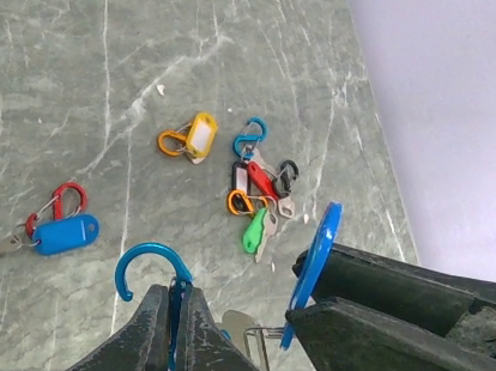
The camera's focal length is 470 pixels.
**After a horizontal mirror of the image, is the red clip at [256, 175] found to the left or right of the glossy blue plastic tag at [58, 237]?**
left

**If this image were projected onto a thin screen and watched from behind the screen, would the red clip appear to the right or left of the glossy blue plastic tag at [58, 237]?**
left

